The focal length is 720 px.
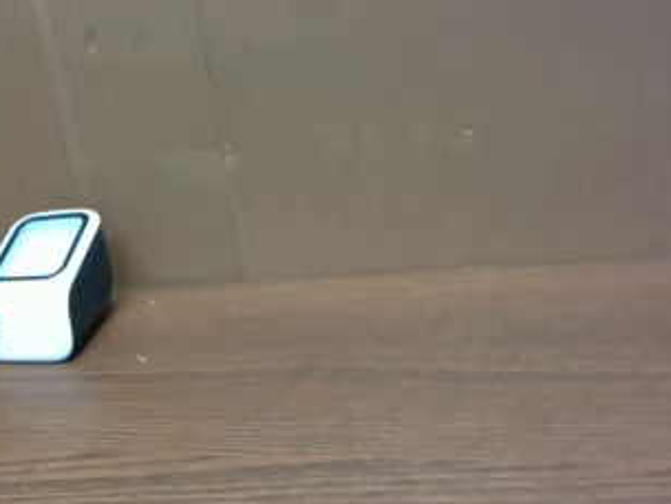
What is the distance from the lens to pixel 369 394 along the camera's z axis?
0.47 meters

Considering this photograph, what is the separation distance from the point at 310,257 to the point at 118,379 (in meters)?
0.22

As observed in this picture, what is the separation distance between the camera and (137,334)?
57.3cm

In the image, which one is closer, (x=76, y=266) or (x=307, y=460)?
(x=307, y=460)

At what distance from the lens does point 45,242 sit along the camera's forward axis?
0.57 metres

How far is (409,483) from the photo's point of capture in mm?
385

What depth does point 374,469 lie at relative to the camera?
398 millimetres

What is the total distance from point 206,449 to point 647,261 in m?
0.39

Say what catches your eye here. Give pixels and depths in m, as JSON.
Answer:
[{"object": "cardboard wall", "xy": [367, 89], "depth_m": 0.593}, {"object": "scanner", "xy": [43, 284], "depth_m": 0.533}]

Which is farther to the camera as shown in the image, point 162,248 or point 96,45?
point 162,248

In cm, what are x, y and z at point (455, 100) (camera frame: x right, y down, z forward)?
(8.8, -11.5, 59.0)

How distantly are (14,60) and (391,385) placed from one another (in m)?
0.43

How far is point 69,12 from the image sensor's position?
23.21 inches

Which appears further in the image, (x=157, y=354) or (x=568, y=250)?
(x=568, y=250)

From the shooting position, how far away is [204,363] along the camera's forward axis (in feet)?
1.71

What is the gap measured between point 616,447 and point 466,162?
27.0cm

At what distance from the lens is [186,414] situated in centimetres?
45.8

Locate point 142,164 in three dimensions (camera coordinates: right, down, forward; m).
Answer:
(-0.174, -0.079, 0.634)
